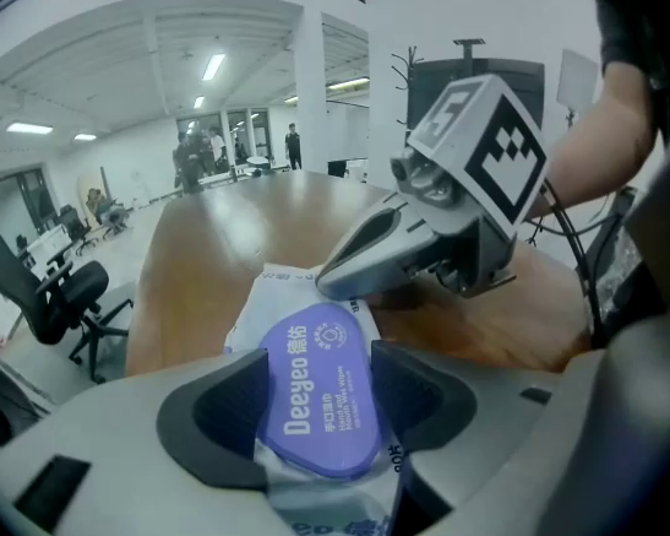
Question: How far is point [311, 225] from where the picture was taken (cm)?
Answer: It's 32 cm away.

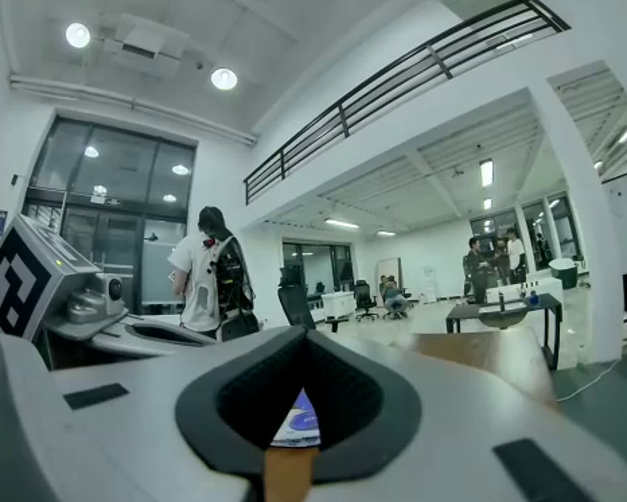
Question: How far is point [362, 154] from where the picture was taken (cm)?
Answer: It's 228 cm away.

